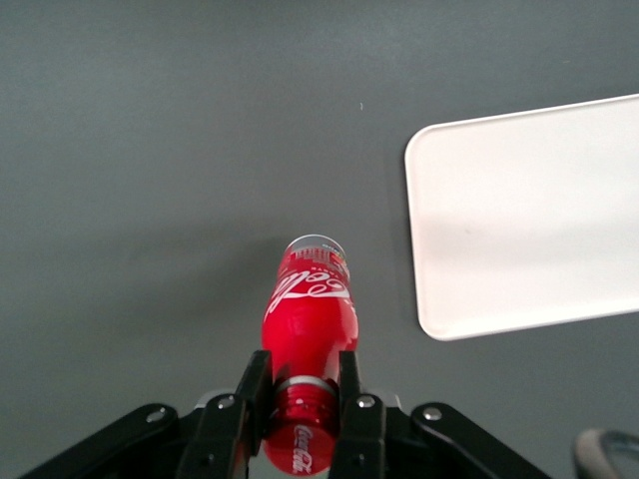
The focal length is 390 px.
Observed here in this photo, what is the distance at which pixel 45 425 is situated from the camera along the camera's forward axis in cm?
51.4

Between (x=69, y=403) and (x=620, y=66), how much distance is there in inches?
30.44

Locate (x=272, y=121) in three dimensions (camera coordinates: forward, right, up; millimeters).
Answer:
(410, -56, 127)

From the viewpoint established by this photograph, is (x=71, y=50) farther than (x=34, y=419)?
No

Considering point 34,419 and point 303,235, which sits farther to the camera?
point 34,419

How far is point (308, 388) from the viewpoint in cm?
13.2

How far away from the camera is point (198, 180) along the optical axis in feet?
1.395

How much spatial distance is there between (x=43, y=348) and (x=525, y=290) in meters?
0.610

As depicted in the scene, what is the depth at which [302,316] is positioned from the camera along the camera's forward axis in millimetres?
170

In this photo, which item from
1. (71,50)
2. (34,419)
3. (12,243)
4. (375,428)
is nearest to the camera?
(375,428)

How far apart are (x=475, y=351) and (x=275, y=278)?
11.02 inches

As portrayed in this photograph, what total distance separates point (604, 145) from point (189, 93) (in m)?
0.459

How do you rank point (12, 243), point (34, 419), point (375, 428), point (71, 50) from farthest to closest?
1. point (34, 419)
2. point (12, 243)
3. point (71, 50)
4. point (375, 428)

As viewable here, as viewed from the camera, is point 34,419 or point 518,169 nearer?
point 518,169

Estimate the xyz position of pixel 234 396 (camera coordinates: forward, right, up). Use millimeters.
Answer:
(112, -26, -46)

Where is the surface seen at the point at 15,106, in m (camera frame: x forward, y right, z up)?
(0.395, -0.320, 0.139)

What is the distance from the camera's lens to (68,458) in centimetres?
8.7

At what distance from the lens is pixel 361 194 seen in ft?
1.433

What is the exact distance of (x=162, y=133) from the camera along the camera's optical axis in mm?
409

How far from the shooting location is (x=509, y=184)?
1.438ft

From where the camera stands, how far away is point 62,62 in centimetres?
38.5

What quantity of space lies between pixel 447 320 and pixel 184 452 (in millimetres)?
452

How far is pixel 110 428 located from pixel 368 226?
1.220 ft
